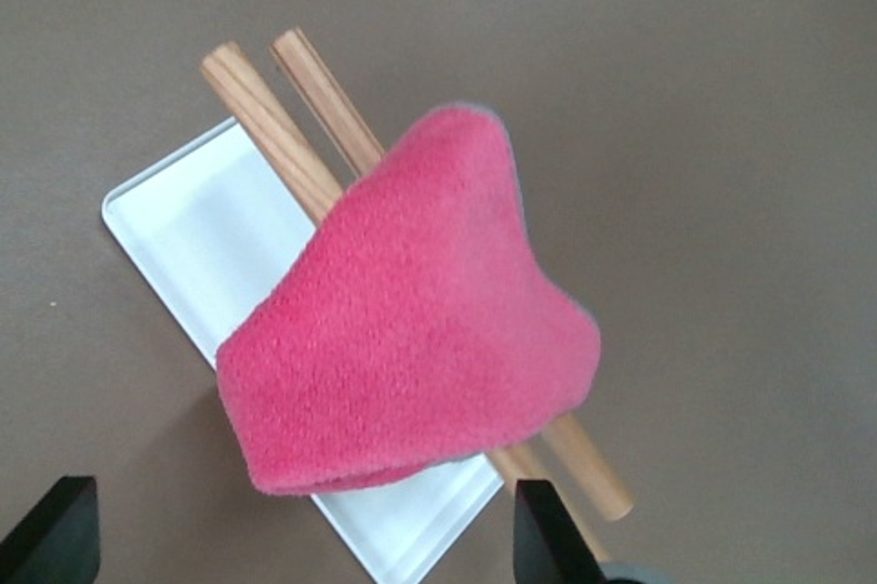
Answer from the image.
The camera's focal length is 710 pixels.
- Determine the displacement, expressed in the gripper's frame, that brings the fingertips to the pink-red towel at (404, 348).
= right: 1.0 inches, then up: 0.8 inches, then forward: 2.0 inches
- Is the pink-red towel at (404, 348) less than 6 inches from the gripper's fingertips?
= yes
